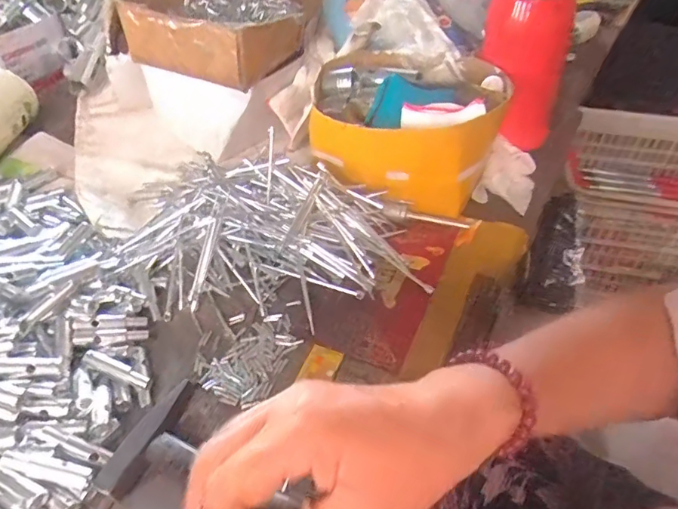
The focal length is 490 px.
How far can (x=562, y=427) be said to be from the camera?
0.31m

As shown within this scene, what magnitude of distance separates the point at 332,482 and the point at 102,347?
227mm

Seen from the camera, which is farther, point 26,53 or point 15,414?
point 26,53

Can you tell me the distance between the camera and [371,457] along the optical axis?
0.22m

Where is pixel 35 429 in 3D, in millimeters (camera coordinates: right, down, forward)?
(-187, 108, 304)

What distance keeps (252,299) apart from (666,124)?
1197 mm

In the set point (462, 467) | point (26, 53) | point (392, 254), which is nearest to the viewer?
point (462, 467)

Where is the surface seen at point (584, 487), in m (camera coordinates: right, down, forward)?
(0.213, 0.202, 0.428)

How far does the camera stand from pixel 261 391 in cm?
34.4

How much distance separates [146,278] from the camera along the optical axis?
0.41m

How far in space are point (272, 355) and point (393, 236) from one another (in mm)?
160

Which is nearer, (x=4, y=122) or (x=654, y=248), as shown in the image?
(x=4, y=122)

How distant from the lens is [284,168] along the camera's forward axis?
1.455ft

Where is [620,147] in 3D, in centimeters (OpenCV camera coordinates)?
(68.6, -26.0, 119.9)

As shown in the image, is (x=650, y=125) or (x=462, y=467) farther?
(x=650, y=125)

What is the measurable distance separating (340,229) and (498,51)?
0.31m

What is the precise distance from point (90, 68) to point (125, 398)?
18.81 inches

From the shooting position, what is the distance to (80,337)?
1.176 ft

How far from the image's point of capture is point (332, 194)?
444 mm

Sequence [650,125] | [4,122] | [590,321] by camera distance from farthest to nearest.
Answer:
[650,125] > [4,122] > [590,321]

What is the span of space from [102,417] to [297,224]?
0.668 feet

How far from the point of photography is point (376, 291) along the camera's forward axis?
0.40 meters

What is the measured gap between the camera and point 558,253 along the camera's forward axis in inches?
36.62
